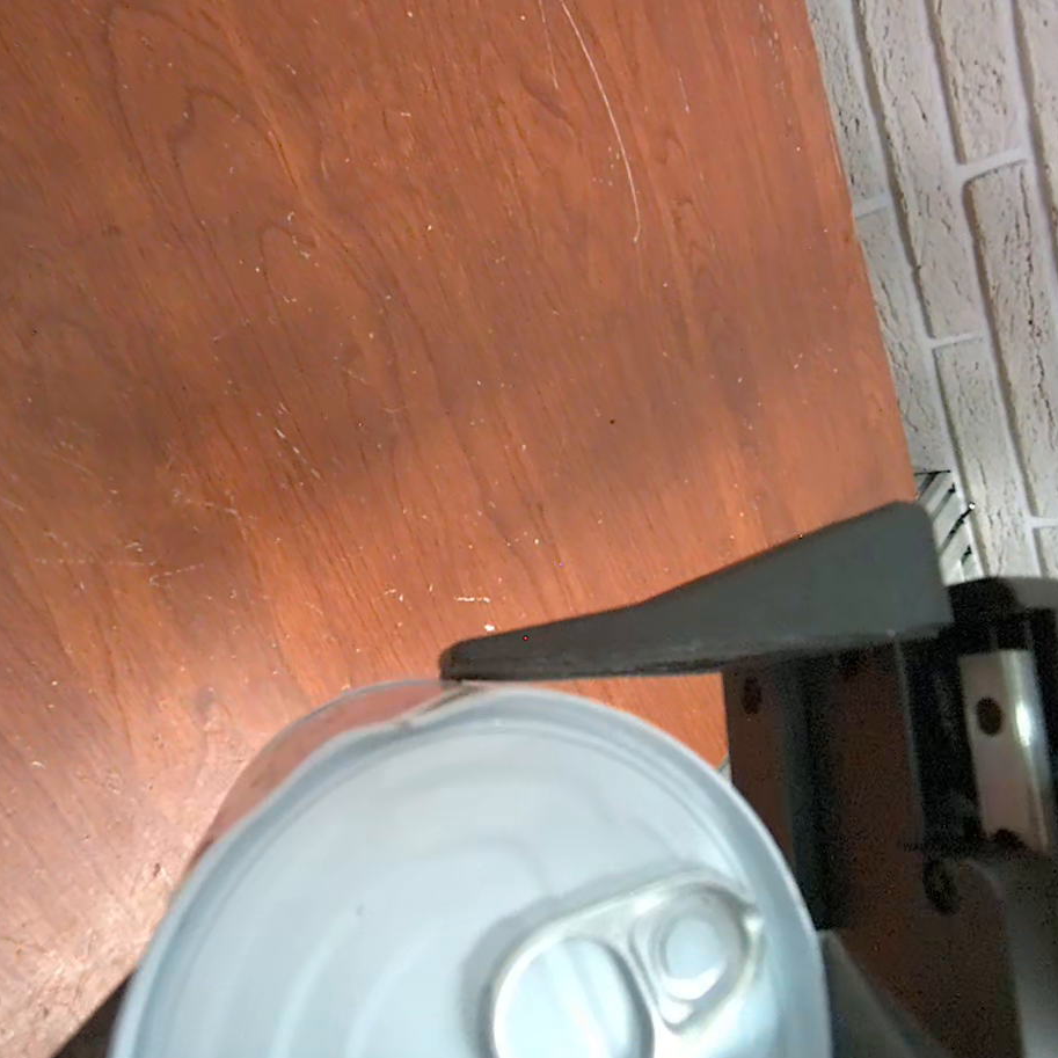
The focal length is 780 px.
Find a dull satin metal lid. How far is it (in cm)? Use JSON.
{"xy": [340, 967], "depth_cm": 7.3}
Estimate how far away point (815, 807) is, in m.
0.158
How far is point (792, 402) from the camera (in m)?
0.519
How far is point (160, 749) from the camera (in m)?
0.259
